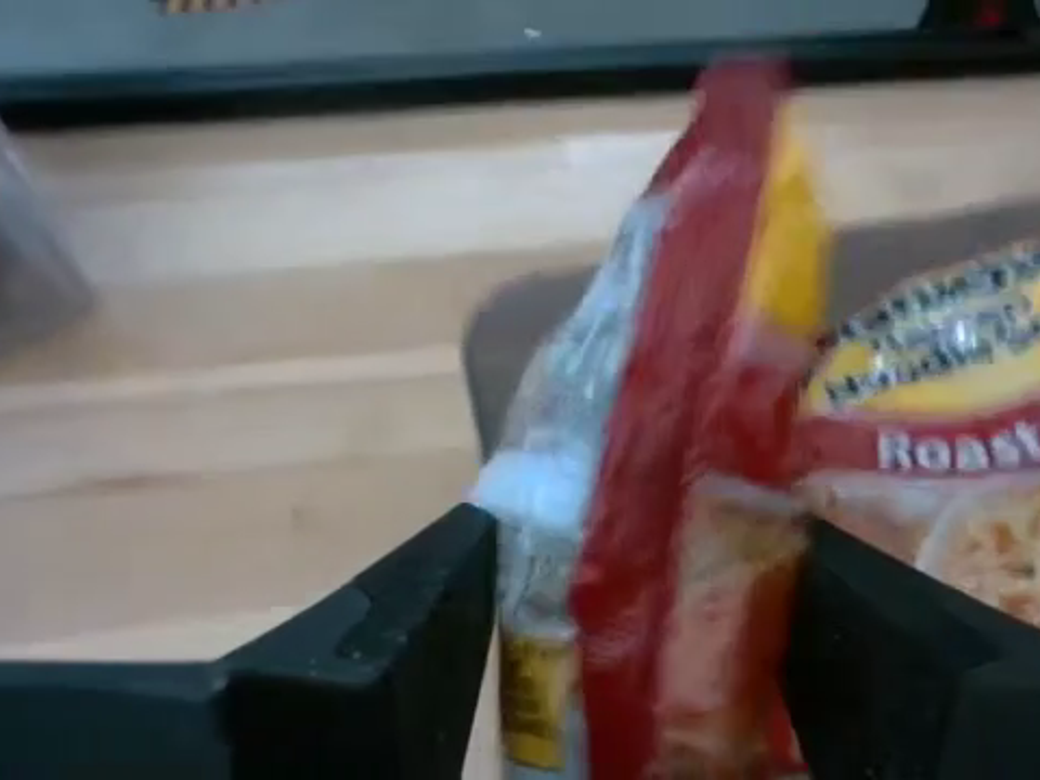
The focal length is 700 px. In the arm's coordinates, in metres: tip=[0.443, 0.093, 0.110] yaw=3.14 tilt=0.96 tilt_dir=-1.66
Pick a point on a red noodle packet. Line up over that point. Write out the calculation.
Red noodle packet: at (659, 412)
Spot straight below the gripper: (619, 519)
Offset right in the picture: about -0.001 m
Offset up in the picture: about 0.000 m
Picture right, in the arm's axes = (cos(yaw), sin(yaw)) = (cos(3.14), sin(3.14)) = (-1.000, 0.002)
Picture up, in the arm's axes = (-sin(yaw), cos(yaw)) = (-0.002, -1.000)
Move = offset right * picture right + offset up * picture up = -0.001 * (-1.000, 0.002) + 0.000 * (-0.002, -1.000) = (0.001, 0.000) m
Target = tip + move = (0.443, 0.093) + (0.001, 0.000) = (0.444, 0.093) m
Distance to move = sqrt(0.001^2 + 0.000^2) = 0.001 m
Lined up to begin with (within 0.02 m)? 0.001 < 0.02, so yes
